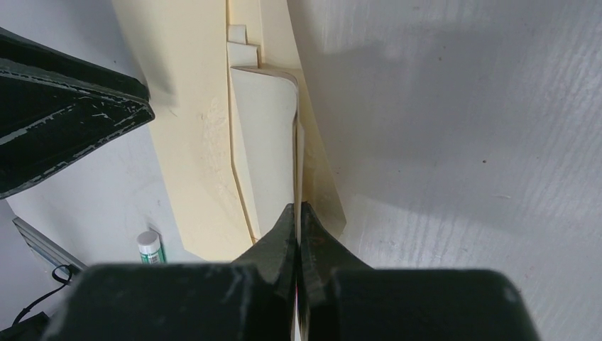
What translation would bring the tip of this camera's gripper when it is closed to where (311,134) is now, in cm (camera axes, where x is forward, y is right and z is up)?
(0.6, 0.6, 3.7)

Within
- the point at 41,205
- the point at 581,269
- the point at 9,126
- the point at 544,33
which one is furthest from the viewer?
the point at 41,205

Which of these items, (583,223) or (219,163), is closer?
(583,223)

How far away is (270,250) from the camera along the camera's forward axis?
0.087 meters

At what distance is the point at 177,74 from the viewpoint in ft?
0.612

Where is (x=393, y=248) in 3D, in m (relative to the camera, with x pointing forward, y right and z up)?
(0.161, 0.048, -0.039)

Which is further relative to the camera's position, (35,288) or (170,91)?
(35,288)

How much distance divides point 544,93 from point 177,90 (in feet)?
0.609

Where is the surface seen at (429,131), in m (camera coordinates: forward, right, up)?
(0.126, 0.053, 0.017)

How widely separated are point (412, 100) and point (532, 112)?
0.134 feet

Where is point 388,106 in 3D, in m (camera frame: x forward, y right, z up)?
(0.130, 0.037, 0.028)

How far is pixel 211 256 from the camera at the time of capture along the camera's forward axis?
0.867 ft

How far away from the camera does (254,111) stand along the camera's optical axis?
0.163 meters

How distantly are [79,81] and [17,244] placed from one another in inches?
30.06

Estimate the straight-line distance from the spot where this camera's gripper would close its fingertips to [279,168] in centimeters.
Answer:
3.2

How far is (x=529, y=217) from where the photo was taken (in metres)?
0.120

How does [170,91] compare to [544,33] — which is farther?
[170,91]

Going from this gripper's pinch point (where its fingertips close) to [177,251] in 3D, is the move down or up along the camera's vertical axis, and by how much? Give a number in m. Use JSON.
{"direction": "down", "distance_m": 0.058}

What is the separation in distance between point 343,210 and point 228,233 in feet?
0.347

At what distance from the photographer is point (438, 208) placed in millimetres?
139

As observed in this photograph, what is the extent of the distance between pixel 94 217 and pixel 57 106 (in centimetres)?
27.1

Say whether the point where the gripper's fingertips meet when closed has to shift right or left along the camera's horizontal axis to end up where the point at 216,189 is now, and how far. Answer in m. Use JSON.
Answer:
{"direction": "left", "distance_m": 0.059}

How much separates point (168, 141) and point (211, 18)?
0.100 meters

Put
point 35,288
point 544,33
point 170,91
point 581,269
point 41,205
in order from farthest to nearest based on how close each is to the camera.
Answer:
point 35,288
point 41,205
point 170,91
point 581,269
point 544,33

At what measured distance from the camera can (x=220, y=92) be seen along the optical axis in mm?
174

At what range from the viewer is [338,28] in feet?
0.416

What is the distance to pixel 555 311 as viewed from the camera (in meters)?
0.131
